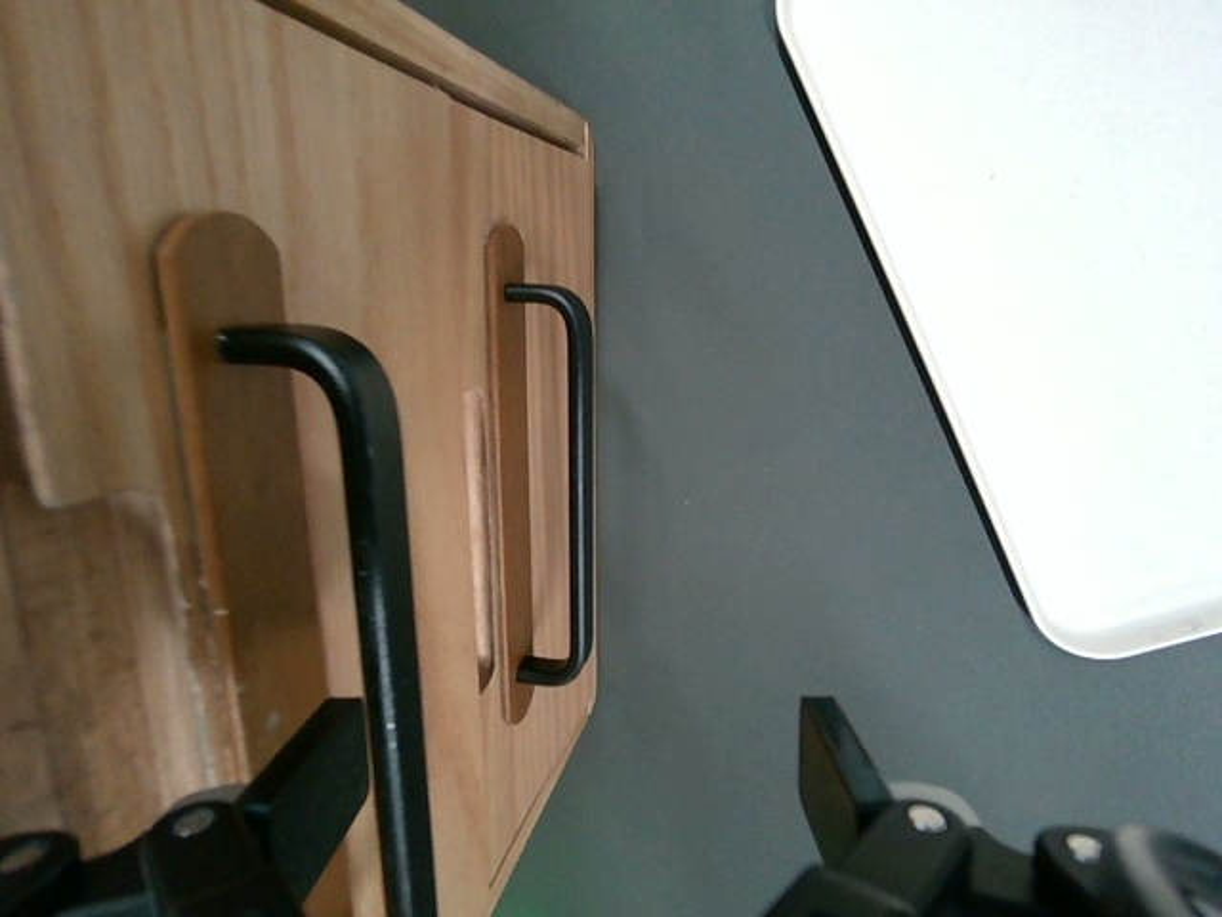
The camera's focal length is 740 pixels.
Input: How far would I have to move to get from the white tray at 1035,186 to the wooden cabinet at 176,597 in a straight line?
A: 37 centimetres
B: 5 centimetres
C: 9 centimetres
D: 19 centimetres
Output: A
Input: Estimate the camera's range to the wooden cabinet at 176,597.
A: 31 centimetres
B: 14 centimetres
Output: B
